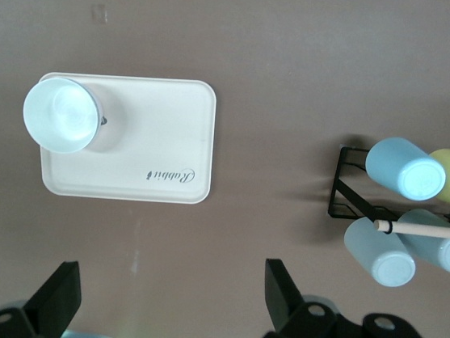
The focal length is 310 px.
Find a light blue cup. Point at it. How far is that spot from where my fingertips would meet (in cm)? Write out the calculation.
Where the fingertips would meet: pixel (174, 265), depth ≈ 16.4 cm
Light blue cup: pixel (398, 166), depth ≈ 40.2 cm
Forward = object depth - fingertip depth = 40.2 - 16.4 = 23.8 cm
Right of the fingertips ≈ 27.6 cm
Down from the fingertips ≈ -3.8 cm
Distance = sqrt(forward^2 + right^2 + down^2) = sqrt(23.8^2 + 27.6^2 + (-3.8)^2) = 36.6 cm
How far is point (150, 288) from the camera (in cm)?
62.8
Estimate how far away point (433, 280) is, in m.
0.603
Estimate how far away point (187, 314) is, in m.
0.640
